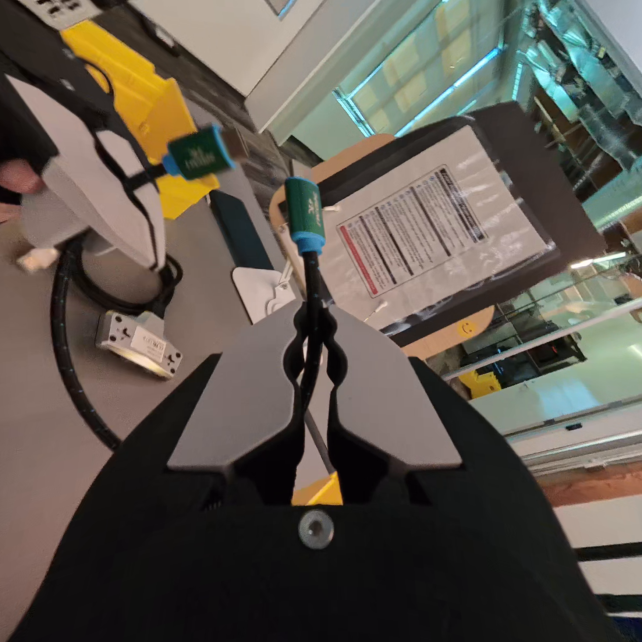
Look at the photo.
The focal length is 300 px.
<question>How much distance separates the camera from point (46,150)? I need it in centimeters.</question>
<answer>13 cm</answer>
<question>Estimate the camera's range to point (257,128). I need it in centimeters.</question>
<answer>314 cm</answer>
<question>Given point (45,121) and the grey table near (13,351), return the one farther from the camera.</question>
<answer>The grey table near (13,351)</answer>
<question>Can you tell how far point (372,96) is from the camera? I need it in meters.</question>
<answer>4.04 m</answer>
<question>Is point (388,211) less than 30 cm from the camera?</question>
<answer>No</answer>
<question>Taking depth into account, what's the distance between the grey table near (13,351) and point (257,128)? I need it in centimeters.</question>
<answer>357 cm</answer>
